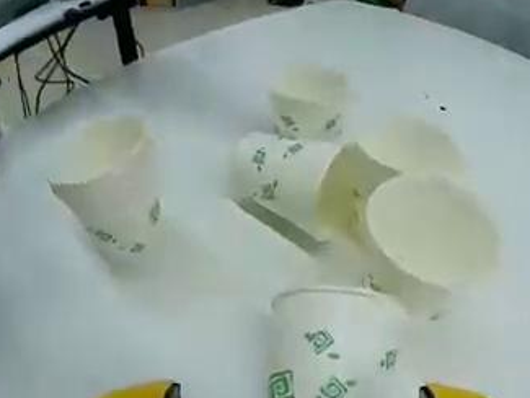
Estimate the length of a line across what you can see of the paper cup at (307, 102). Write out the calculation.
Real size ≈ 6.1 cm
Edge pixels: (271, 102), (346, 102)
Size in pixels = 346 − 271 = 75 px
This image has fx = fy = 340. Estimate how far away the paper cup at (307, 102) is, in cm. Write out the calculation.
Distance from the camera = focal length × real size / size in pixels = 340 × 6.1 / 75 = 27.7 cm
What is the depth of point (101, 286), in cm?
22.3
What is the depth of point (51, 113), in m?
0.42
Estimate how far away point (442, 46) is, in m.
0.66
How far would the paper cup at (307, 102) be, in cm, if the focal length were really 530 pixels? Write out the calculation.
Distance from the camera = focal length × real size / size in pixels = 530 × 6.1 / 75 = 43.1 cm
